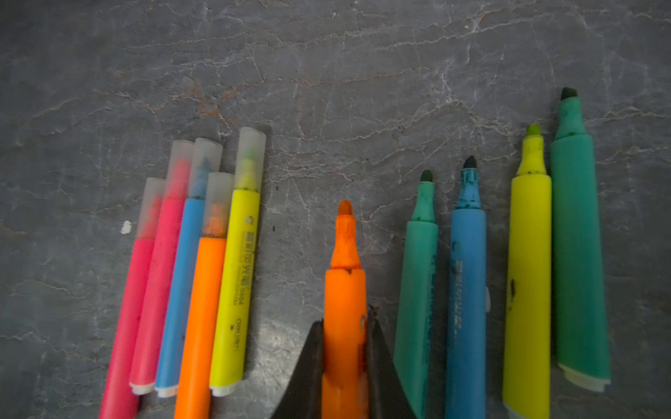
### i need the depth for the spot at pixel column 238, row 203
approximately 5.2 in

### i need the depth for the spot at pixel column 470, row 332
approximately 4.0 in

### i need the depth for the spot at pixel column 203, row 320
approximately 4.9 in

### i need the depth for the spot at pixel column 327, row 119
approximately 5.7 in

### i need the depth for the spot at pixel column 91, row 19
approximately 8.1 in

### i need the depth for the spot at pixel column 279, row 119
approximately 6.0 in

